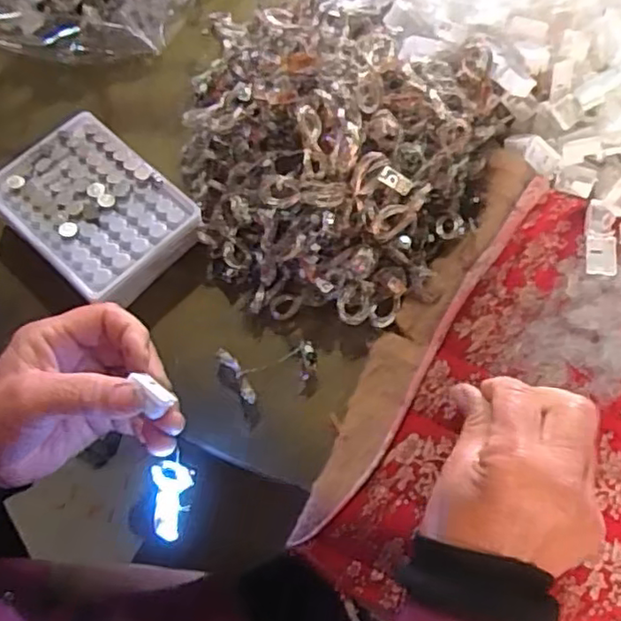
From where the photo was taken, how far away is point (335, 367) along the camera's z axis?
0.426m

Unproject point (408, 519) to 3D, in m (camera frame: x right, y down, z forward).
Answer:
(0.059, 0.127, 0.380)

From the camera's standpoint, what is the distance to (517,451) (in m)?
0.303

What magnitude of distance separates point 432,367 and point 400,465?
0.217 feet

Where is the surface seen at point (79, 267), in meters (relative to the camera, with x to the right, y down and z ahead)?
(-0.153, -0.028, 0.427)

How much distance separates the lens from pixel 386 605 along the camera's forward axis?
388 millimetres

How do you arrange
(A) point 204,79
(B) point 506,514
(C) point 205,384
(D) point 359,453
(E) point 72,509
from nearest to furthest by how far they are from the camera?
(B) point 506,514
(D) point 359,453
(C) point 205,384
(A) point 204,79
(E) point 72,509

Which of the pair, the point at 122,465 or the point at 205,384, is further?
the point at 122,465

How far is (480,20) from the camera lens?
1.515ft

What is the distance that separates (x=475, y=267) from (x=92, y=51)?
1.130 ft

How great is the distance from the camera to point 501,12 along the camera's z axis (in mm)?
452

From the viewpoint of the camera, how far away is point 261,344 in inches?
17.28

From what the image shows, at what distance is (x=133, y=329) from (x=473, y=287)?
0.721 ft

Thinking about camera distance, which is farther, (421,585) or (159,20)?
(159,20)

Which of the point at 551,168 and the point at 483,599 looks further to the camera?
the point at 551,168

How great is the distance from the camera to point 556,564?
0.313 metres

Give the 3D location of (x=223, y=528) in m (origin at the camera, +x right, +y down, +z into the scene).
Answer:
(-0.150, 0.374, 1.084)

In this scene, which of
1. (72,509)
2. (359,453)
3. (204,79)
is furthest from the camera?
(72,509)

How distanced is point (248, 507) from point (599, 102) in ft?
2.866

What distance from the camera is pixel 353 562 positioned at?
0.392 metres

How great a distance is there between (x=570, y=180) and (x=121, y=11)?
1.228 ft

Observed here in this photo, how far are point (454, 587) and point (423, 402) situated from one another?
0.408 feet

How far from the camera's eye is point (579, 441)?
1.036 ft
